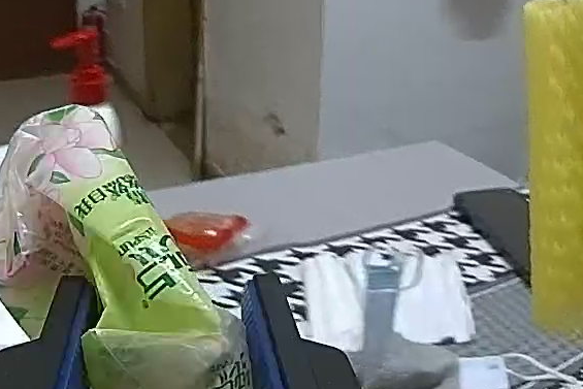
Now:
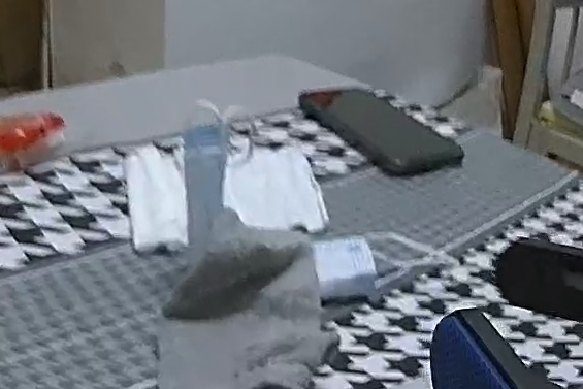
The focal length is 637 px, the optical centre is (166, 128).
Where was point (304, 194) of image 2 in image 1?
[456, 306]
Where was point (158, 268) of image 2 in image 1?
hidden
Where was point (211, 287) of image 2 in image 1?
out of view
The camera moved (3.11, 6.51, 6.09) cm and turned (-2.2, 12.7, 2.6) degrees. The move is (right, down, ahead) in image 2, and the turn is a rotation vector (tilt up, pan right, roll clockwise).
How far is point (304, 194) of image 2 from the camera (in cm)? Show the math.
Same point in image 1: (456, 306)
Lens distortion: too large to triangulate
Depth by eye ≈ 41.7 cm
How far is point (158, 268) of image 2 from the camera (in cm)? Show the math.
Same point in image 1: hidden, so can't triangulate
Depth by eye ≈ 34.5 cm
